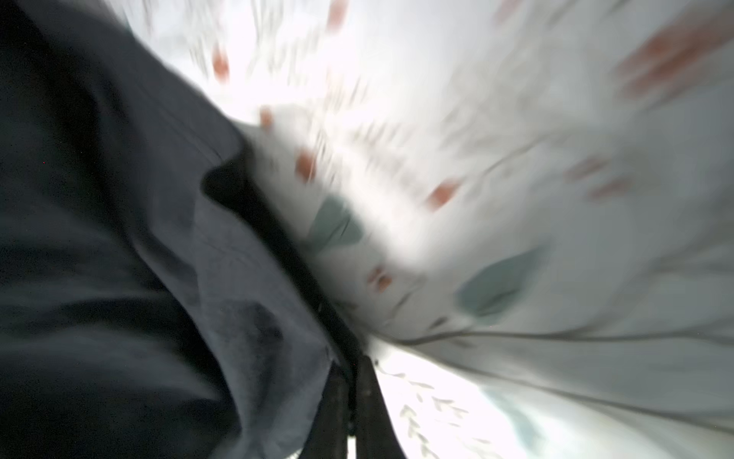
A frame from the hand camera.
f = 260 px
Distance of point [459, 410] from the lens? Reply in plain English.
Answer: Seen from the camera, point [459, 410] lies at a depth of 0.10m.
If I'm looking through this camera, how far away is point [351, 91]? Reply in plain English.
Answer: The depth at point [351, 91] is 0.08m.
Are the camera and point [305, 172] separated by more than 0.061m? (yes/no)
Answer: yes
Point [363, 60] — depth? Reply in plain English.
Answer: Along the camera's viewing axis, point [363, 60] is 0.08m out.
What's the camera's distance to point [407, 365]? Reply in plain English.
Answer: In camera coordinates, point [407, 365] has a depth of 0.10m.
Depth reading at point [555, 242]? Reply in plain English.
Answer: The z-distance from the camera to point [555, 242] is 0.07m.
